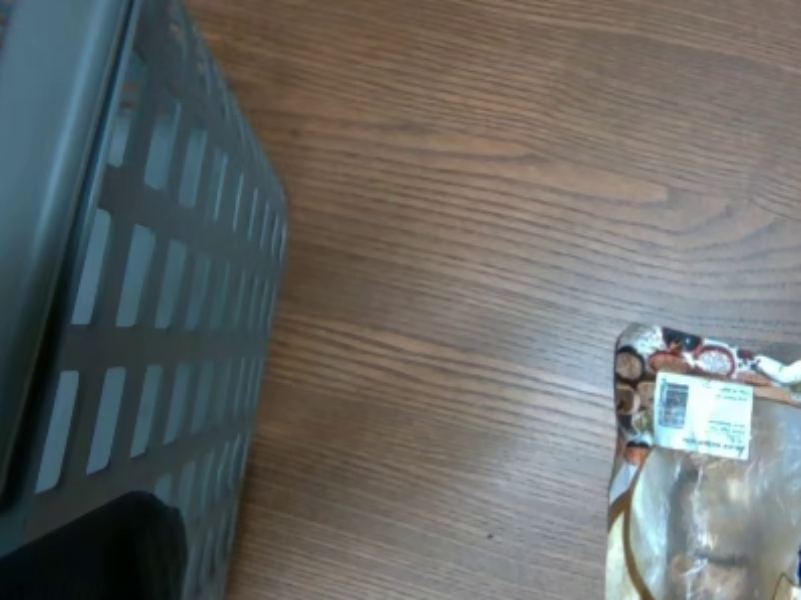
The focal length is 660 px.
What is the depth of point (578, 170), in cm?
38.5
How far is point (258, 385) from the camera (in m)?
0.354
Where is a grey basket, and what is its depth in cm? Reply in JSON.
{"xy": [67, 220], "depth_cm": 10.4}
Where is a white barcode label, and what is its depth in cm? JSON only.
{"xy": [701, 403], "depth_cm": 34.0}
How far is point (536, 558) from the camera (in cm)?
36.6
